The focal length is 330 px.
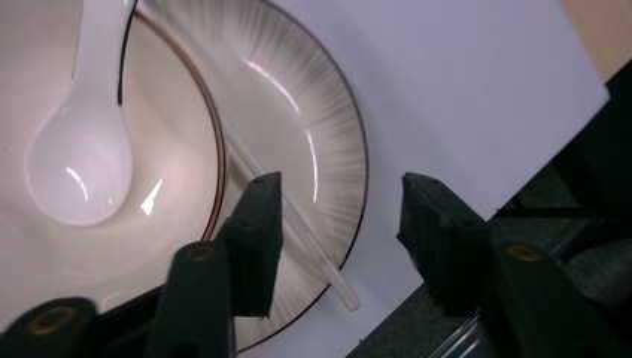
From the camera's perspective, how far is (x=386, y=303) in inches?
7.89

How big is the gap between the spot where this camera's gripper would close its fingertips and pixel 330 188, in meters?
0.06

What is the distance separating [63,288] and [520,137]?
26.5cm

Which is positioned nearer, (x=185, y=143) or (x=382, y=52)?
(x=185, y=143)

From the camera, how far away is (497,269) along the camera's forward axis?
0.214 ft

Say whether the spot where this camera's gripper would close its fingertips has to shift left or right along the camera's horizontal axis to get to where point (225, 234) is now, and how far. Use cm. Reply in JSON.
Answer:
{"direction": "left", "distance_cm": 2.9}

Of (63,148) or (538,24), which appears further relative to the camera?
(538,24)

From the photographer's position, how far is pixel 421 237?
0.09m

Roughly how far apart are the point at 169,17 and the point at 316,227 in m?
0.13

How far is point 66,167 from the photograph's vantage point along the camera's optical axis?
14.1 cm

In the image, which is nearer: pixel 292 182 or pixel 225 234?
pixel 225 234

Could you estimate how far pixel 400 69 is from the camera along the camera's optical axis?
199 mm

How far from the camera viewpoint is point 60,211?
0.476 feet

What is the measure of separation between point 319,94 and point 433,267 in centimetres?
11.3

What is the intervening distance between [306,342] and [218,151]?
0.14 metres

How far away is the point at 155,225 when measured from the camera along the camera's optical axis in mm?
155

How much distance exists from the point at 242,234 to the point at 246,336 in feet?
0.37

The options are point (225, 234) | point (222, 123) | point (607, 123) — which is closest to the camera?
point (225, 234)

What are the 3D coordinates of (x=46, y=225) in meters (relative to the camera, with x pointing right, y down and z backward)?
(-0.120, 0.021, -0.144)

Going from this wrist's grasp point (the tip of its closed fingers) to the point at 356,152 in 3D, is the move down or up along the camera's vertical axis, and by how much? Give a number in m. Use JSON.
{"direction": "up", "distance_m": 0.020}

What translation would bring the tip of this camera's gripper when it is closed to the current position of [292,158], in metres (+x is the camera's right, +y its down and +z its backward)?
(-0.021, -0.017, -0.066)

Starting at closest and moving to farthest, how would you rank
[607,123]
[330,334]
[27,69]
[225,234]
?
[225,234], [27,69], [330,334], [607,123]

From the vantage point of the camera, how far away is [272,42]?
0.16 meters

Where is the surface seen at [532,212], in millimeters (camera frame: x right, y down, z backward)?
(495, 77, -732)

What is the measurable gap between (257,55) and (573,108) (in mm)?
216

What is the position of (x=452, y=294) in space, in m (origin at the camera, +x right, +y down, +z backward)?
(0.032, 0.027, -0.075)

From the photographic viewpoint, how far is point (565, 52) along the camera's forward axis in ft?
0.72
